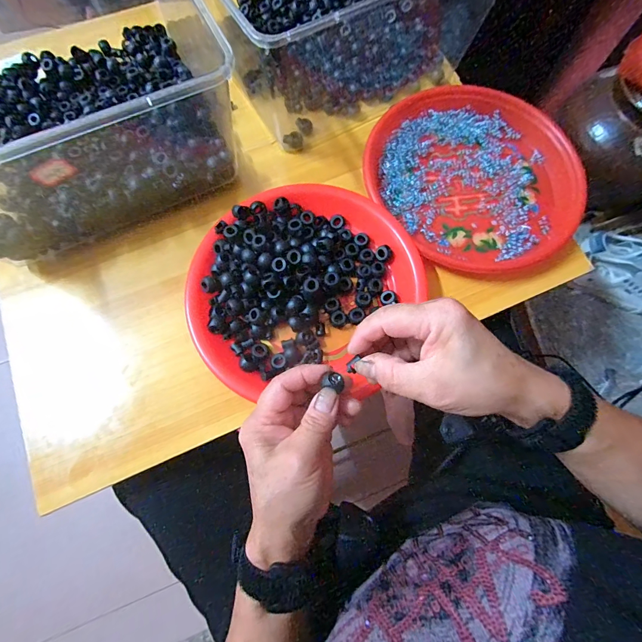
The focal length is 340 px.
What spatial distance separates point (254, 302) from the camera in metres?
0.334

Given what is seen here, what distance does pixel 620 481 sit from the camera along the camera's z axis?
0.793 ft

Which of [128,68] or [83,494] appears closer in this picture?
[83,494]

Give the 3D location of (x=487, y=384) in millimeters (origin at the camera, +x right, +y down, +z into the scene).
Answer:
(98, 38, 202)

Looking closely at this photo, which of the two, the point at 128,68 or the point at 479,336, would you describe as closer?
the point at 479,336

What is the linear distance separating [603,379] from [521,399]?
743mm

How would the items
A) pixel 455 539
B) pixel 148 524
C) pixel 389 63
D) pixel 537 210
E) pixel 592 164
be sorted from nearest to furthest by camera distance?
pixel 455 539 < pixel 148 524 < pixel 537 210 < pixel 389 63 < pixel 592 164

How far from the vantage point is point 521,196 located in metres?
0.399

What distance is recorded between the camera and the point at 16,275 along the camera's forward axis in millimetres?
369

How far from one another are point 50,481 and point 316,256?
327mm

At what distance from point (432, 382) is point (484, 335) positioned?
43 mm

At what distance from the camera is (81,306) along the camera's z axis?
0.376 metres

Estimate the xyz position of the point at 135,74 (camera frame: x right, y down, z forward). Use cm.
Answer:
(-23.0, -30.6, 42.5)

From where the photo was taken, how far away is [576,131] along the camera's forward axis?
74.8cm

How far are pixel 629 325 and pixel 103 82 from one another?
3.685 ft

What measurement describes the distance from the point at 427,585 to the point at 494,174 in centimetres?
41.1

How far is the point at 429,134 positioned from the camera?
16.35 inches

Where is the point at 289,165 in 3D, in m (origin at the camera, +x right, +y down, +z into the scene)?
(-0.039, -0.188, 0.414)

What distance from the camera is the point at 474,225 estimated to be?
1.271ft

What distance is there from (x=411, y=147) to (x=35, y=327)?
457 millimetres

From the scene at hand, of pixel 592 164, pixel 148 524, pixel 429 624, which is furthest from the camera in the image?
pixel 592 164

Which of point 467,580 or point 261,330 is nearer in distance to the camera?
point 467,580

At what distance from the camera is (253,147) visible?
0.417 meters
